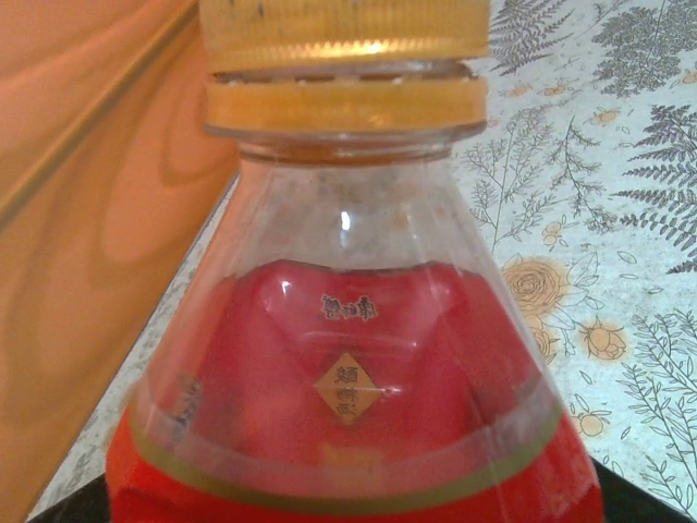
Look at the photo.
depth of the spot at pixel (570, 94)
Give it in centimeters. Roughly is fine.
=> 35 centimeters
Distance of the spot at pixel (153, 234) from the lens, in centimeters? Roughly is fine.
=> 58 centimeters
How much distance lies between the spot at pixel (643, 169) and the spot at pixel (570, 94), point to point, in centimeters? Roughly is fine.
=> 11 centimeters
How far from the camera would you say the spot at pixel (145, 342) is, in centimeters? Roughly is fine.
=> 49 centimeters
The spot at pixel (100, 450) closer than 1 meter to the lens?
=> yes
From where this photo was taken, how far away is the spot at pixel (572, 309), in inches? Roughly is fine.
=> 10 inches
